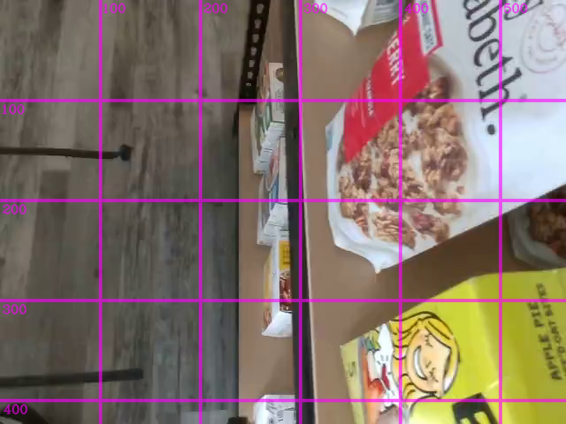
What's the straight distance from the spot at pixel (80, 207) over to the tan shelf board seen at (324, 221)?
85.4 centimetres
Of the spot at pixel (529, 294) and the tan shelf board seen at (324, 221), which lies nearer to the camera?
the spot at pixel (529, 294)
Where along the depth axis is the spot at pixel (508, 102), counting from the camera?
22.1 centimetres
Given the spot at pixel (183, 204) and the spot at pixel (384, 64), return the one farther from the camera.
the spot at pixel (183, 204)
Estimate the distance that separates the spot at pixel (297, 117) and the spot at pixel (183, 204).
75.2 centimetres
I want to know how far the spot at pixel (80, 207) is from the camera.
109.0 centimetres
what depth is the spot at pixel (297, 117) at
40.9 centimetres
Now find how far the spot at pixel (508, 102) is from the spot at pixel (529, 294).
8.0 centimetres
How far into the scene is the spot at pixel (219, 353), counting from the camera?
101.6 centimetres
